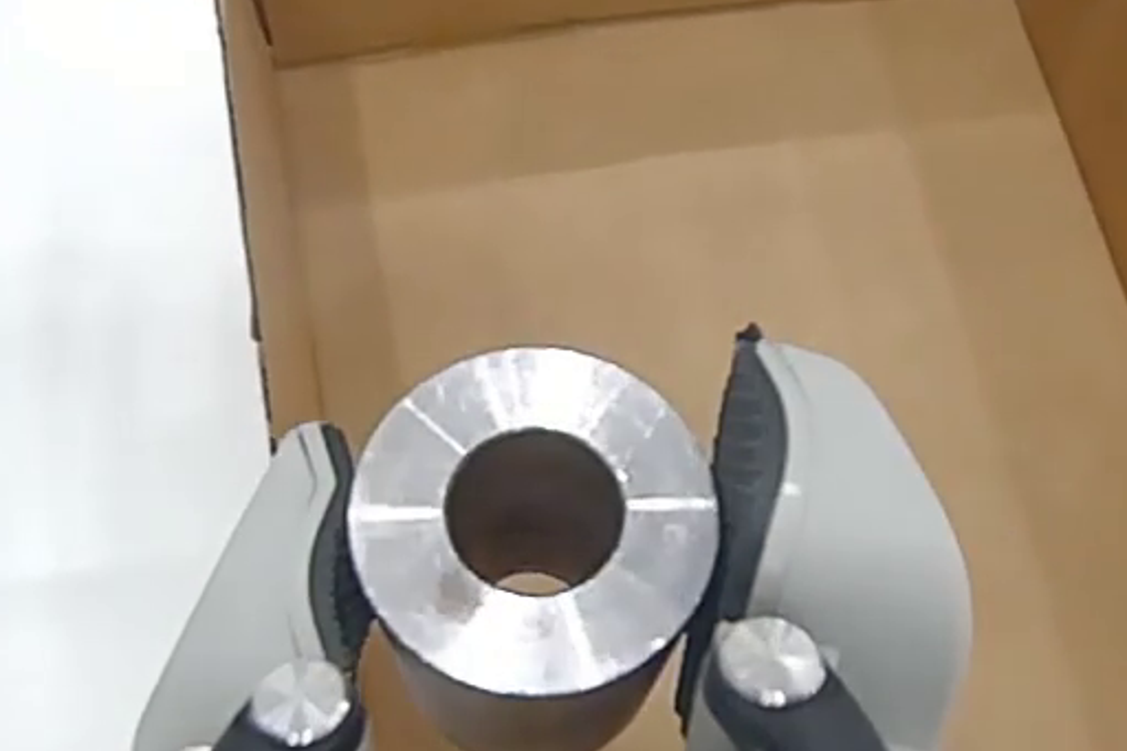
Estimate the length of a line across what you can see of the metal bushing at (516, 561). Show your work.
Physical span ≈ 3.8 cm
Edges: (384, 631), (710, 461)
Span in pixels = √((710 − 384)² + (631 − 461)²) = 368 px
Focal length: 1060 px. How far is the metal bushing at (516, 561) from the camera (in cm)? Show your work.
Depth = focal length × physical span ÷ span in pixels = 1060 × 3.8 ÷ 368 = 10.9 cm
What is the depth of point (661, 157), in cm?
26.0
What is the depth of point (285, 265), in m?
0.213
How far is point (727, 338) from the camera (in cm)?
24.8
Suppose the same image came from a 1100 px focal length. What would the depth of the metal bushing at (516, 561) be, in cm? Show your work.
Depth = focal length × physical span ÷ span in pixels = 1100 × 3.8 ÷ 368 = 11.4 cm
